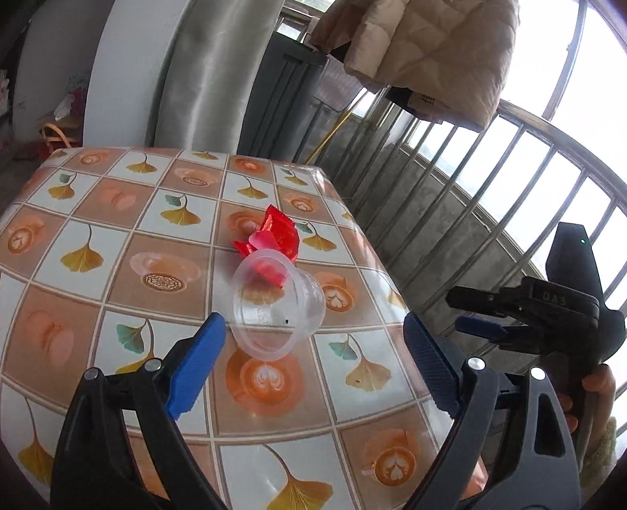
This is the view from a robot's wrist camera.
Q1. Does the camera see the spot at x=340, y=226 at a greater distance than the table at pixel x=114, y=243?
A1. Yes

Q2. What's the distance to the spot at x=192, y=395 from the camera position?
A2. Approximately 7.0 cm

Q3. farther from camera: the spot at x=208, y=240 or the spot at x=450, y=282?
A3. The spot at x=450, y=282

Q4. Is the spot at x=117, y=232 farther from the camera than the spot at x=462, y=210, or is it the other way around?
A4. The spot at x=462, y=210

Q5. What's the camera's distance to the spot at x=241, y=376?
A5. Approximately 17.5 cm

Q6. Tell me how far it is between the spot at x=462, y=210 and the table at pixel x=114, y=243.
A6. Approximately 110.5 cm

